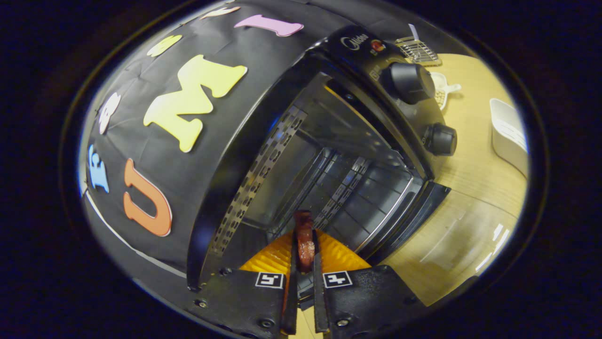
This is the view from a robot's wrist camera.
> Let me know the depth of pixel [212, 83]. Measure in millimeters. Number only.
333
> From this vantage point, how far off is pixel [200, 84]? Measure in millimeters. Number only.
322
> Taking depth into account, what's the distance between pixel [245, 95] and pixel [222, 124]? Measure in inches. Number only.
4.7
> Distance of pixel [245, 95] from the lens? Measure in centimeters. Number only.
37.0
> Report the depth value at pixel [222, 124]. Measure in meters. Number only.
0.375
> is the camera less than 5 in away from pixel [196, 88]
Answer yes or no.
No
